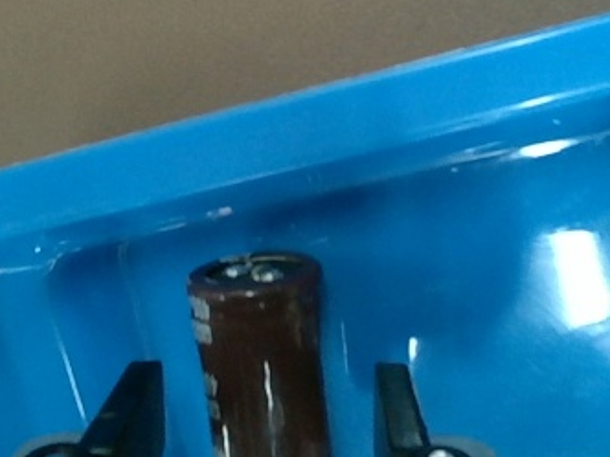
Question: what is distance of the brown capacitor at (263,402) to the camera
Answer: 0.141 meters

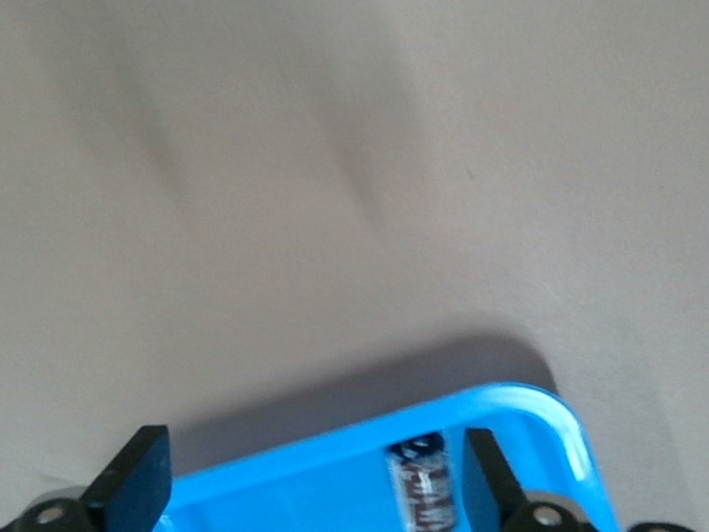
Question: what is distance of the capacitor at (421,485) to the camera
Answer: 0.266 meters

